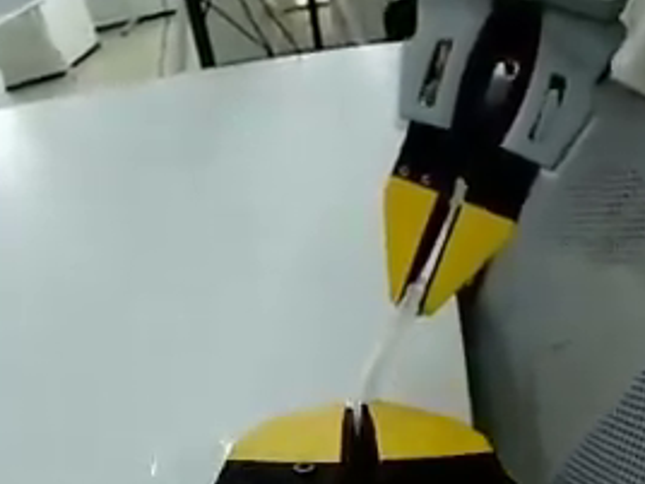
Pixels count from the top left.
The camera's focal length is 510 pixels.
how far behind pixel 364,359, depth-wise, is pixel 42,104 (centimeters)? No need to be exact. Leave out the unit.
54
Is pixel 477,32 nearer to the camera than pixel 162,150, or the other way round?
pixel 477,32
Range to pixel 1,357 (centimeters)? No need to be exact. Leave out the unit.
37
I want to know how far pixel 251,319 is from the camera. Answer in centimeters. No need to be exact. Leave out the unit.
36
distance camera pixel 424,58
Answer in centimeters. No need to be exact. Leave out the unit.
18
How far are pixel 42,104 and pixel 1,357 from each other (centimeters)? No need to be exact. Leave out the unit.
67
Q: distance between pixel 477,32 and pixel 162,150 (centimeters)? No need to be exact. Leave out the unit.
50
